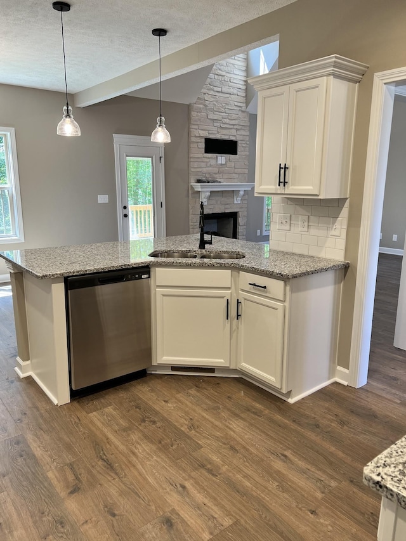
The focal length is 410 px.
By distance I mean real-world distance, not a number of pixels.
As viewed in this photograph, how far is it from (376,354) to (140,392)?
6.53 ft

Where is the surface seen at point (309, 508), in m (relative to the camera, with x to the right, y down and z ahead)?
(0.47, 1.05, 1.81)

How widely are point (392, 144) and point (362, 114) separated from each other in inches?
217

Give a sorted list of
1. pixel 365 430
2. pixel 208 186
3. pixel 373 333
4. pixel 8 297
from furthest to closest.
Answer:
pixel 208 186 > pixel 8 297 > pixel 373 333 > pixel 365 430

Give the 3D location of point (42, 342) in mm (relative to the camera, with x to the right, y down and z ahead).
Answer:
(-1071, 479, 2756)

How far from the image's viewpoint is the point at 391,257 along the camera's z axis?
744 cm

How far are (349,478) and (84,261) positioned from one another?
2006 millimetres

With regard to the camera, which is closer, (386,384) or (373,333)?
(386,384)

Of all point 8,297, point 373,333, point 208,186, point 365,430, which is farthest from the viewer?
point 208,186

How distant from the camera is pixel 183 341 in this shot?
2.99 m

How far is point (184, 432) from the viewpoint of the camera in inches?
92.9

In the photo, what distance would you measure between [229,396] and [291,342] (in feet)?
1.88

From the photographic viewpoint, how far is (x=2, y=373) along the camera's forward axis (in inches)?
122

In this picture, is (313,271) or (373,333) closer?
(313,271)

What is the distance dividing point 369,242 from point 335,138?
711mm

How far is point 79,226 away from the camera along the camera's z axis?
19.9ft

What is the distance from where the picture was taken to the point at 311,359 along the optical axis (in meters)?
2.78

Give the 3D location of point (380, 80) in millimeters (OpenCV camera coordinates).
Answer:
(1089, -1165, 2531)

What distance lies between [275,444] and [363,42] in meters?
2.47

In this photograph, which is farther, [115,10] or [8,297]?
[8,297]

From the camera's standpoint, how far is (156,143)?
21.0 feet

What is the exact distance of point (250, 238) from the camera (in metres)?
8.10

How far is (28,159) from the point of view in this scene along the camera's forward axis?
218 inches
